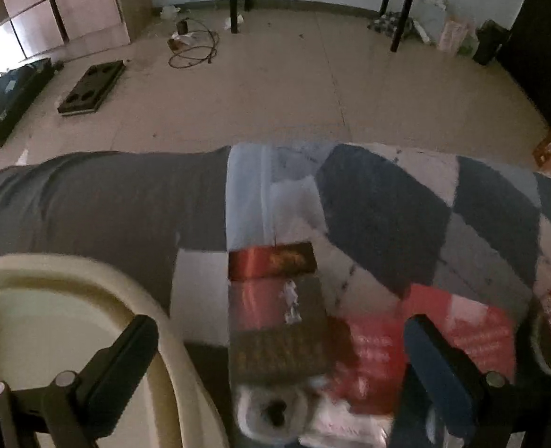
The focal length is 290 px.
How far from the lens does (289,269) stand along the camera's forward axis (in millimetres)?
159

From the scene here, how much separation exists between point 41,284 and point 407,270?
0.899 ft

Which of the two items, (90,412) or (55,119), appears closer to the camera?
(90,412)

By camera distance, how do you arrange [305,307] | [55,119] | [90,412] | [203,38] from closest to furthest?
[90,412]
[305,307]
[55,119]
[203,38]

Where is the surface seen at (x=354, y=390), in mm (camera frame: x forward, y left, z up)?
(137, -44, -92)

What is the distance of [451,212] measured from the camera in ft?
0.723

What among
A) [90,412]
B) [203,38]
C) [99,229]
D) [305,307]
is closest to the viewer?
[90,412]

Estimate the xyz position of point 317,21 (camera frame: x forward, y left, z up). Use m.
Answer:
(1.350, -0.234, 1.163)

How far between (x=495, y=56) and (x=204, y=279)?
249.4cm

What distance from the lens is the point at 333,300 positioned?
18.8 cm

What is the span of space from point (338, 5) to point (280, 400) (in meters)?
1.964

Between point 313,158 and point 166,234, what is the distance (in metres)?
0.129

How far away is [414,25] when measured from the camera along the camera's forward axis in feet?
4.394

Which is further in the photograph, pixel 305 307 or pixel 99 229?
pixel 99 229

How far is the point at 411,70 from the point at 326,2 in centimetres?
74.1

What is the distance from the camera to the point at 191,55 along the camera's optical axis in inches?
44.00

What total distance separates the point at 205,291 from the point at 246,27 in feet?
5.057

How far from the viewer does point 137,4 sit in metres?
1.136

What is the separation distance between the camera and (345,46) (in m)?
1.227

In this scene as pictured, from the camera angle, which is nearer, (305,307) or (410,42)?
(305,307)

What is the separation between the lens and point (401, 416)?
0.508 ft

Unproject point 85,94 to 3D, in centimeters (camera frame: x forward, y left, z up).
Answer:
(92.0, 78.7, 54.3)

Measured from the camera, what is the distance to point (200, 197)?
0.214 meters
